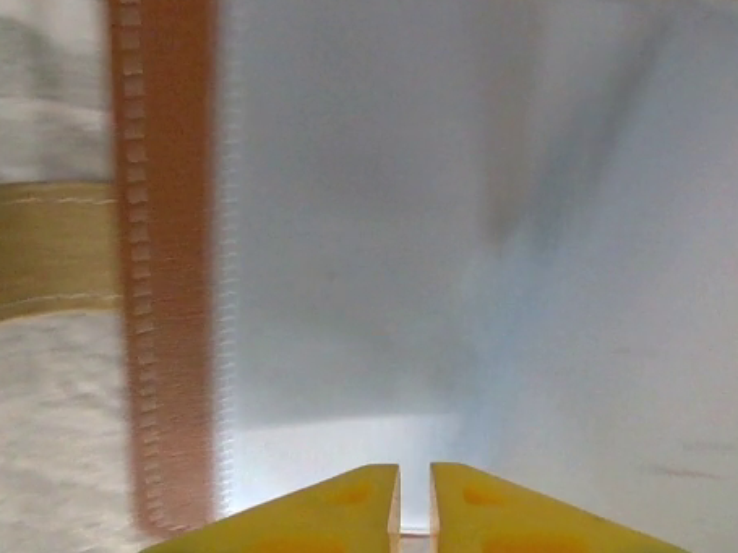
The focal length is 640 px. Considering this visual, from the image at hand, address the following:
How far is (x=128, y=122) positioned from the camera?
9.5cm

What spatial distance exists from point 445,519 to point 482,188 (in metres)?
0.051

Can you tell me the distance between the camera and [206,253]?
0.104 meters

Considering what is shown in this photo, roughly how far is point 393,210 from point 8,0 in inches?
2.40

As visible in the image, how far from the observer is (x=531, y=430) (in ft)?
0.391

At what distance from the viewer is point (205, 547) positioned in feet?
0.222

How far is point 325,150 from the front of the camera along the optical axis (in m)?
0.097

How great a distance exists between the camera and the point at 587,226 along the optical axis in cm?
10.2

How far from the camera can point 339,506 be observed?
77 millimetres

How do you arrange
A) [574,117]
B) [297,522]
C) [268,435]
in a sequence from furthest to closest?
[268,435]
[574,117]
[297,522]

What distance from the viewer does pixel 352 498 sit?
79 millimetres

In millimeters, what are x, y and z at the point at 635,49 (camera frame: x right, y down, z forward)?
(40, -34, 91)

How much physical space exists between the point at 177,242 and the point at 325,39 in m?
0.039

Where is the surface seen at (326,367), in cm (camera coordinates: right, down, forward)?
(-0.7, 1.6, 11.3)

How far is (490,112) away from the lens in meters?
0.095

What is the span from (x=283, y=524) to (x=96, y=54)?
0.069 meters

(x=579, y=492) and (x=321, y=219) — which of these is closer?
(x=321, y=219)

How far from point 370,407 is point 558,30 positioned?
0.232 ft

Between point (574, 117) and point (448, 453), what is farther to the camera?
point (448, 453)

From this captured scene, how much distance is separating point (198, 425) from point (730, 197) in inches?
3.93

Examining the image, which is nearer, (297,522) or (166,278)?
(297,522)

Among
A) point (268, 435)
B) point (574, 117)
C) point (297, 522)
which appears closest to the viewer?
point (297, 522)

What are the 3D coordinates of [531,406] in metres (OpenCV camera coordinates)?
(0.030, 0.024, 0.117)
